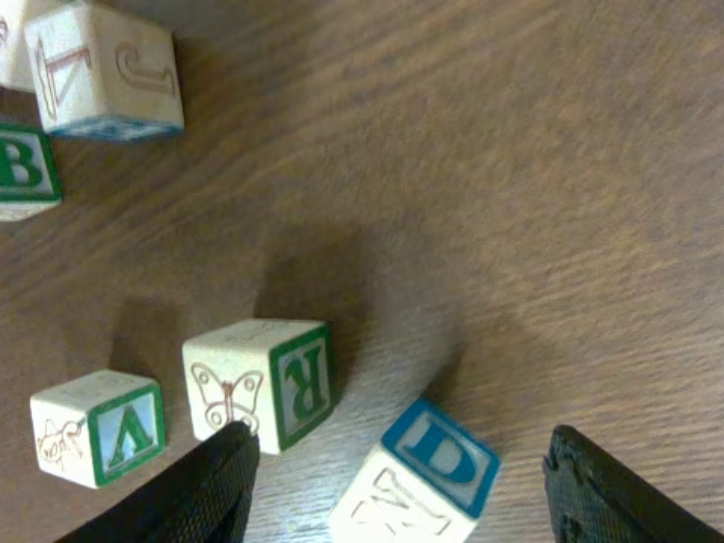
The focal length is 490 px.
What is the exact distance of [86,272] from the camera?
0.693ft

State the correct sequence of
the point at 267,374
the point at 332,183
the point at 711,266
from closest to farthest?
1. the point at 711,266
2. the point at 267,374
3. the point at 332,183

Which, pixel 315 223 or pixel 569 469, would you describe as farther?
pixel 315 223

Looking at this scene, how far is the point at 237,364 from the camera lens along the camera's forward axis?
0.439 feet

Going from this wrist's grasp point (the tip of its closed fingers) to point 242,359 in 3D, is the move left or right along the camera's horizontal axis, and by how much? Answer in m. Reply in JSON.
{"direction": "left", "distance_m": 0.039}

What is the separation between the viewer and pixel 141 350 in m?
0.201

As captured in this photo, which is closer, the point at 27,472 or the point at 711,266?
the point at 711,266

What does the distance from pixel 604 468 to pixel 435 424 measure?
0.220 ft

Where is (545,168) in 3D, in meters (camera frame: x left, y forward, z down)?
(-0.047, 0.121, -0.026)

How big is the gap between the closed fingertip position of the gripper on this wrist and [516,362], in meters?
0.052

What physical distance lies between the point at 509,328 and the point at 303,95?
9.2cm

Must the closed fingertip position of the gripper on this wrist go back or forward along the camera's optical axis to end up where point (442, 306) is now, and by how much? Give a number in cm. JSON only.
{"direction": "forward", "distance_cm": 4.4}

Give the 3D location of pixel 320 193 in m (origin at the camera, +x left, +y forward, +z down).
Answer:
(0.012, 0.153, -0.024)

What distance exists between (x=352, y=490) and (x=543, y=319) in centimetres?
6.6

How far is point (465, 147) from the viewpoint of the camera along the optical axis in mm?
130

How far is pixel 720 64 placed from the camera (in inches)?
3.97

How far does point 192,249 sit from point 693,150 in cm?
15.7

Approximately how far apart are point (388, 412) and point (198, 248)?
0.292 feet

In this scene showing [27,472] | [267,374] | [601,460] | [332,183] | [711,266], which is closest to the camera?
[601,460]

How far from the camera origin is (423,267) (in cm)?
14.0

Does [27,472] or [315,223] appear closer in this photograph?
[315,223]

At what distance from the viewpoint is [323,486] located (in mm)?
168

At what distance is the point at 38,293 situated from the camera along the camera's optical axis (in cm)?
22.9

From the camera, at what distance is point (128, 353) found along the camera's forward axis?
8.08 inches

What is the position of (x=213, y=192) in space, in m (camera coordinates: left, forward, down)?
(0.051, 0.173, -0.027)

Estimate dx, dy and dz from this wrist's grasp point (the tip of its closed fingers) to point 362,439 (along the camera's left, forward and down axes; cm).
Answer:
(0.6, 6.4, 2.0)

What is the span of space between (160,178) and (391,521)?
140 millimetres
